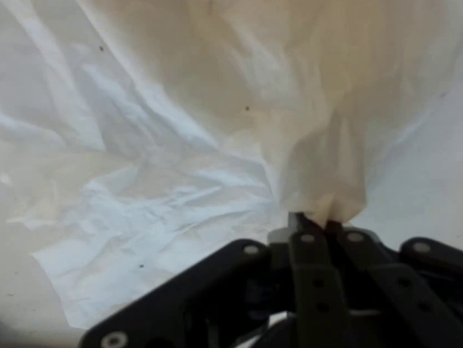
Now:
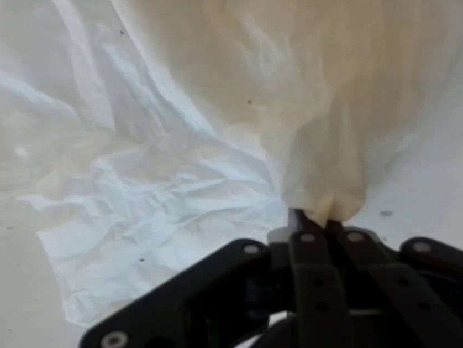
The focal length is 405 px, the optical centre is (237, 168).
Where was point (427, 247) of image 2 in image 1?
on the gripper
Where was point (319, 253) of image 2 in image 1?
on the gripper
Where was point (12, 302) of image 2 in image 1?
[15, 243]
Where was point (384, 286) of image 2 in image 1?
on the gripper
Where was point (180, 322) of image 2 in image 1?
on the gripper
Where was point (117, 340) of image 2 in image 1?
on the gripper
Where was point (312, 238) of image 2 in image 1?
on the gripper
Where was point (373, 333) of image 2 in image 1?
on the gripper
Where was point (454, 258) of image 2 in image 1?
on the gripper
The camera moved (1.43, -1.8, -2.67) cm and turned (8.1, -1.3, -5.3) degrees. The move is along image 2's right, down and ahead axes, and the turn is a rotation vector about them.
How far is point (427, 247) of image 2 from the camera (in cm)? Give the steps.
In image 1: it moves with the camera, so can't triangulate
Estimated depth ~ 11.9 cm
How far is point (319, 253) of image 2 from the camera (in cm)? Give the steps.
In image 1: it moves with the camera, so can't triangulate
Estimated depth ~ 11.9 cm
